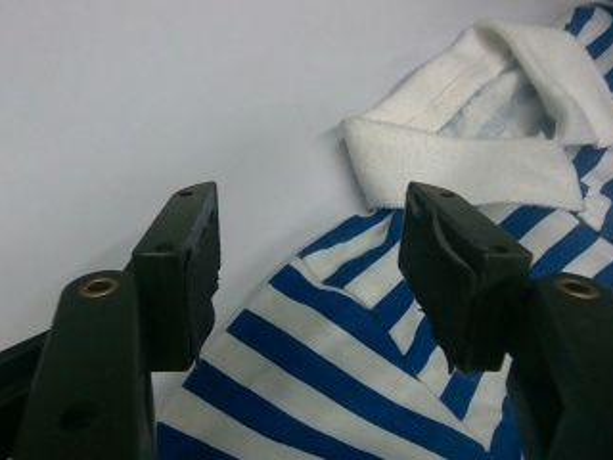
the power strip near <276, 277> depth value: not visible
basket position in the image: can't see any basket
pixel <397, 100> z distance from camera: 18.2 centimetres
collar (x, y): <460, 160>
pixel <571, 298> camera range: 7.0 centimetres
